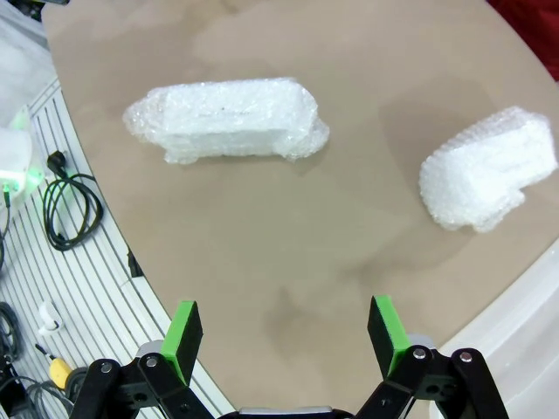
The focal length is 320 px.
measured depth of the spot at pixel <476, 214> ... 0.237 m
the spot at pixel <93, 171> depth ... 0.373 m
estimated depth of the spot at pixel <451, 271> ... 0.304 m
